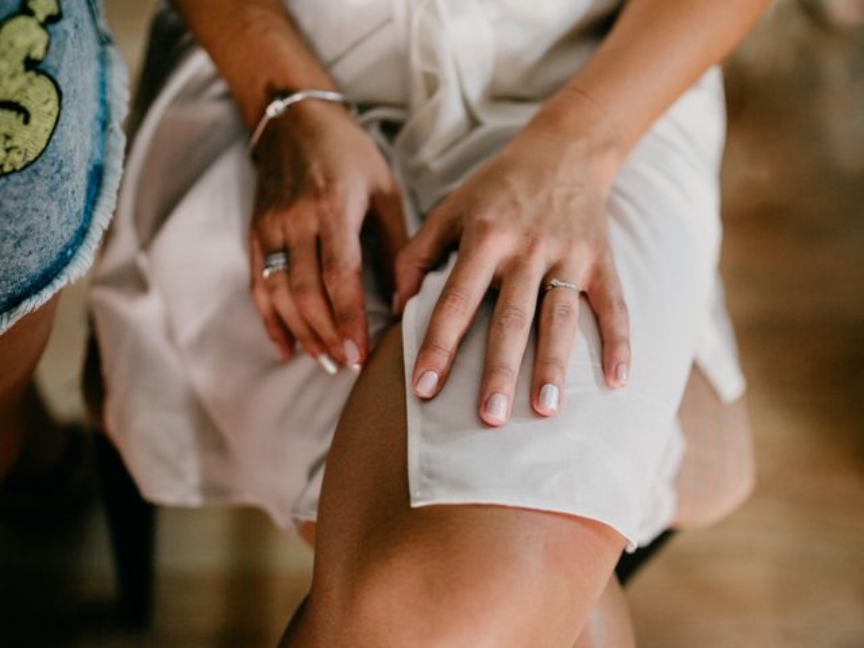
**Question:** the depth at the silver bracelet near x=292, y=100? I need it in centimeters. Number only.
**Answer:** 70.5

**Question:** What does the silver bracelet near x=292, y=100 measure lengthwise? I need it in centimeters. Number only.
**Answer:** 5.9

